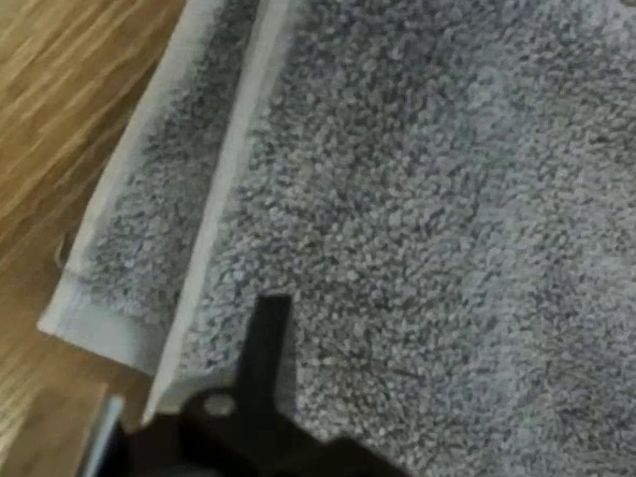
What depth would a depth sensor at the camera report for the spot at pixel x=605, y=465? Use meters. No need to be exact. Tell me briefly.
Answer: The depth is 0.23 metres.
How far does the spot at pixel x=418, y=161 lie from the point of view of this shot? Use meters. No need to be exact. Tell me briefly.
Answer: Around 0.20 metres.
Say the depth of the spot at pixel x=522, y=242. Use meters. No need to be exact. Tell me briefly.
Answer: Depth: 0.21 metres.
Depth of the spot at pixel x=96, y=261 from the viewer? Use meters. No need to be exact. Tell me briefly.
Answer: 0.20 metres or so.
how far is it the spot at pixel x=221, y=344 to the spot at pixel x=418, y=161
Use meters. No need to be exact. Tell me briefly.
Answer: Looks like 0.07 metres.
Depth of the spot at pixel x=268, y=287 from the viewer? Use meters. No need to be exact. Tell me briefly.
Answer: About 0.20 metres from the camera.
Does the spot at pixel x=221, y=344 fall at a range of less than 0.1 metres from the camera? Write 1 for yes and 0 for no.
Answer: 0
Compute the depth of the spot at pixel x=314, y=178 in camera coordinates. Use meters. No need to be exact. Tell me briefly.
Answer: 0.19 metres.
